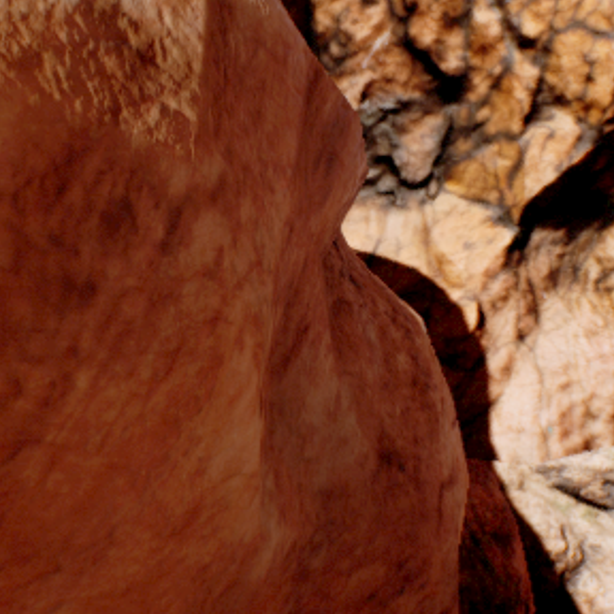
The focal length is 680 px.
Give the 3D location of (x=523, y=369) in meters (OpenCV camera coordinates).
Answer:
(6.23, 1.82, 20.37)

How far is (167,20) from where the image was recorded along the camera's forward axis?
2.37 metres

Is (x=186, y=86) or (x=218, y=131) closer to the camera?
(x=186, y=86)

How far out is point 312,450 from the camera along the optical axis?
462cm

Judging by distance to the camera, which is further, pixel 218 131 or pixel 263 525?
pixel 263 525

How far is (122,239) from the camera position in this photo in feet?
6.96

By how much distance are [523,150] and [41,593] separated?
784 inches

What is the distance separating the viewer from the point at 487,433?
1969 centimetres

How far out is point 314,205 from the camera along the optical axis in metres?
4.19

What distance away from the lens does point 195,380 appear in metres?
2.57

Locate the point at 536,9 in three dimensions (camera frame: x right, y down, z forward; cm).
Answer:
(608, -800, 1869)

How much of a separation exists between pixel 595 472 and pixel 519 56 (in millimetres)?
11456

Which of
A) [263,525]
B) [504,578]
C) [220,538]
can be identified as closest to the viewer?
[220,538]

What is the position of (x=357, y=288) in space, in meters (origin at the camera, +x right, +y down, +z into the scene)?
(0.45, -0.18, 6.51)

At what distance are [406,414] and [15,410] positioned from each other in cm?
472

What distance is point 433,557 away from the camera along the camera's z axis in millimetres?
5945

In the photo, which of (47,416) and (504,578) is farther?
(504,578)

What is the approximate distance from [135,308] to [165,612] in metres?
1.74

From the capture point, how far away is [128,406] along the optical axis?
2275 mm

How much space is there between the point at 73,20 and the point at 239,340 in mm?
1351

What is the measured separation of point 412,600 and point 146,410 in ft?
13.7

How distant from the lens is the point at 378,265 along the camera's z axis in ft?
70.9

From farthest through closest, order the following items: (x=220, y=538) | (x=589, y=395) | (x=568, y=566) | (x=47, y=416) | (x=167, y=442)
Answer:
1. (x=589, y=395)
2. (x=568, y=566)
3. (x=220, y=538)
4. (x=167, y=442)
5. (x=47, y=416)
